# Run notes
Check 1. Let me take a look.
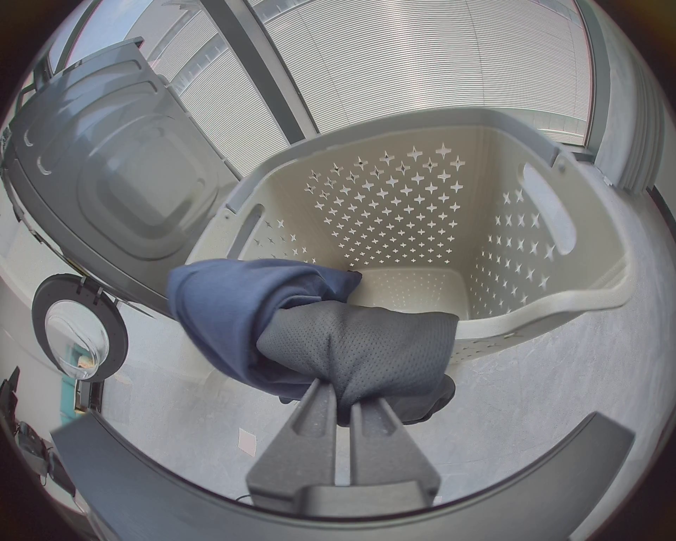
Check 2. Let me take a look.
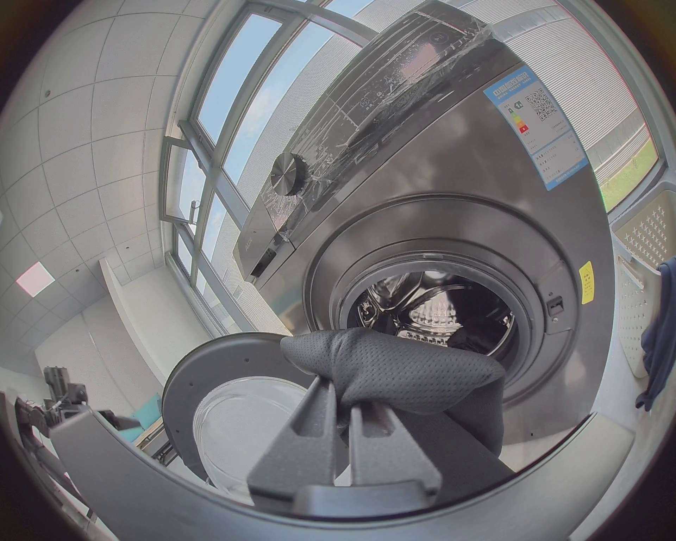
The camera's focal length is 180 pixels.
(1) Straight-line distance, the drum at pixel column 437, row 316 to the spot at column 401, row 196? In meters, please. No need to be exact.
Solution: It comes to 0.49 metres.
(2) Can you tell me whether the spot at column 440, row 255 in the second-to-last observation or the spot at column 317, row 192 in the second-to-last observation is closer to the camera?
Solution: Going with the spot at column 317, row 192 in the second-to-last observation.
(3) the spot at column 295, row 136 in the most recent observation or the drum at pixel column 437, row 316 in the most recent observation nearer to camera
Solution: That would be the spot at column 295, row 136 in the most recent observation.
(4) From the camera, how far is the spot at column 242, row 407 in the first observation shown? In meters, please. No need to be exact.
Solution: Roughly 0.41 metres from the viewpoint.
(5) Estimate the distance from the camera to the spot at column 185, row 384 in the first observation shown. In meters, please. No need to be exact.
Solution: 0.52 metres, roughly.
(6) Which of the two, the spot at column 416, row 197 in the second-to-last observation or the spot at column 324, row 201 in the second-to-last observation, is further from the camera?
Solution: It would be the spot at column 324, row 201 in the second-to-last observation.
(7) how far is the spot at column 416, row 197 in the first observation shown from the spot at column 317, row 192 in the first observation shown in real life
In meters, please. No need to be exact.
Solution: About 0.17 metres, straight-line.
